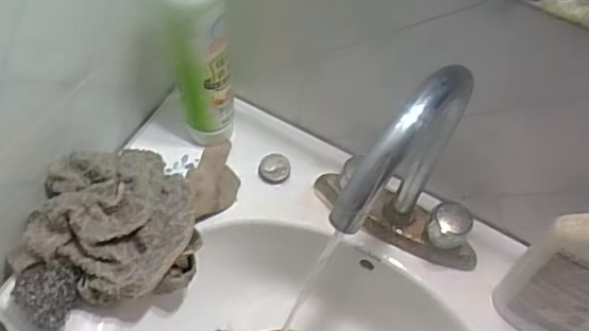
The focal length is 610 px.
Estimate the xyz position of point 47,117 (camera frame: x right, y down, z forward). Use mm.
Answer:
(-226, -44, 561)

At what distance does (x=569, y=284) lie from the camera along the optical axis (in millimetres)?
539

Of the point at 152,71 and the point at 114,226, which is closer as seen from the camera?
the point at 114,226

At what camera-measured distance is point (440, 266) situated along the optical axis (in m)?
0.64

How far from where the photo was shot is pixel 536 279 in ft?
1.82

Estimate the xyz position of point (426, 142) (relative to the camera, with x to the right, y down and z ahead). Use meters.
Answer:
(0.116, -0.020, 0.537)

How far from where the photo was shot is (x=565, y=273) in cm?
53.0

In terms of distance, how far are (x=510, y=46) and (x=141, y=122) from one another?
0.40 m

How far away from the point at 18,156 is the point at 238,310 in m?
0.29

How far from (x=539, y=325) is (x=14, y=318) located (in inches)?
19.80

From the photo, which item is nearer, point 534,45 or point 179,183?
point 534,45

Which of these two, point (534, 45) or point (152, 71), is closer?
point (534, 45)

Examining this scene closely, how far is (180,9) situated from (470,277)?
0.39 metres

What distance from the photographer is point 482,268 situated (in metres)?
0.64

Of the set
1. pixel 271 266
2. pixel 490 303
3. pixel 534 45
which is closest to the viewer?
pixel 534 45

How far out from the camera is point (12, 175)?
558 millimetres

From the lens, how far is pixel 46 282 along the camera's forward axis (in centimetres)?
55.3

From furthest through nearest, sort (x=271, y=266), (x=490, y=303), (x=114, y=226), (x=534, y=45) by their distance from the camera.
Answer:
(x=271, y=266)
(x=490, y=303)
(x=114, y=226)
(x=534, y=45)

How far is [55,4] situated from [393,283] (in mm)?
437

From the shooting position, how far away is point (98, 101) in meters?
0.61

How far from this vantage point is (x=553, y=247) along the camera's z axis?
522 mm

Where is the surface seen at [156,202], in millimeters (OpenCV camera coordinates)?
(-133, 35, 594)

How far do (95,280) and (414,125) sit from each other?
1.084 feet
